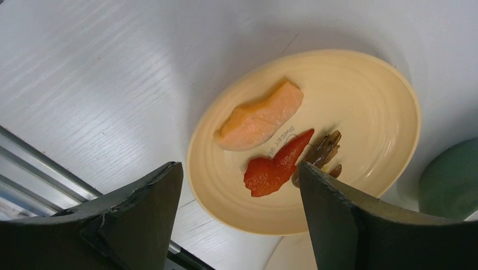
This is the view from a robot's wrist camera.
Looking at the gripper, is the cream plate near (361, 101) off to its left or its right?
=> right
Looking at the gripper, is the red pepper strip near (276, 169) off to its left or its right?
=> right
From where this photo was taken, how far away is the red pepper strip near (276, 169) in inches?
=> 9.2
